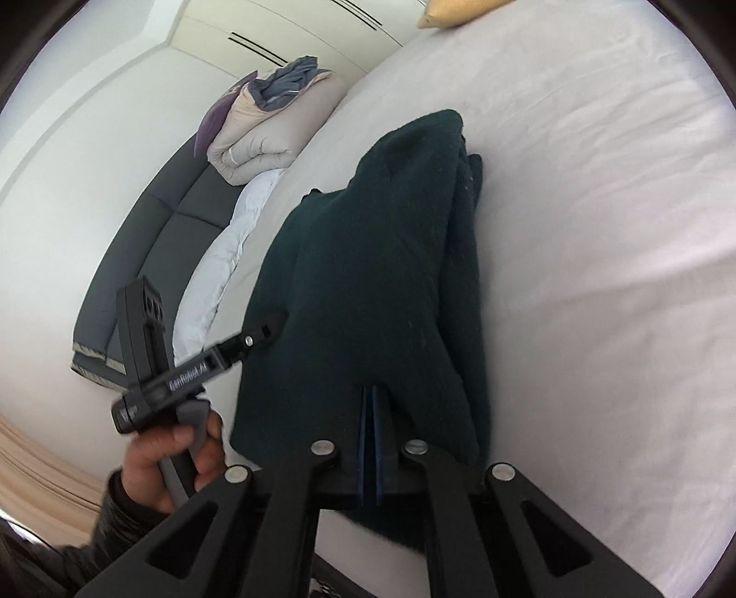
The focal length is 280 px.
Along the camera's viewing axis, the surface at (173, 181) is 1.290 meters out.
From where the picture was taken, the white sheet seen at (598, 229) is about 0.099 meters away.
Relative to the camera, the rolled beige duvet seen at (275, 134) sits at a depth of 1.094 meters.
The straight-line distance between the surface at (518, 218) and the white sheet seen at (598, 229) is 0.049 meters.
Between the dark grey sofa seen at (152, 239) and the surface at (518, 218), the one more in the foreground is the surface at (518, 218).
